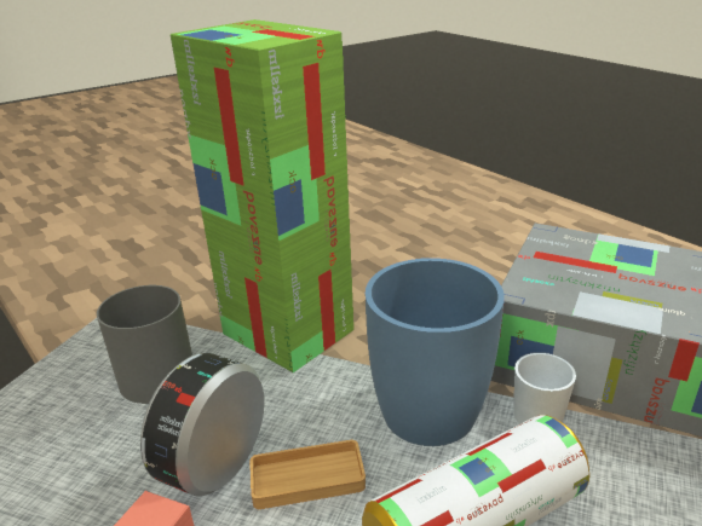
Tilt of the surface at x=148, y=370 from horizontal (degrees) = 90°
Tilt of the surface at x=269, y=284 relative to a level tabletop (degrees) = 90°
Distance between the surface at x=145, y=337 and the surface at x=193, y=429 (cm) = 11.8 cm
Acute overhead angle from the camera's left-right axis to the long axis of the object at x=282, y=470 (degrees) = 9°
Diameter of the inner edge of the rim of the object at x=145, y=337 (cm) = 5.7 cm
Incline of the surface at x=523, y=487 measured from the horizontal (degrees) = 46°
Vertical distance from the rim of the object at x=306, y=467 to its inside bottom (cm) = 0.9 cm
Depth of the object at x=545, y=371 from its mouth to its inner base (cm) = 3.3 cm
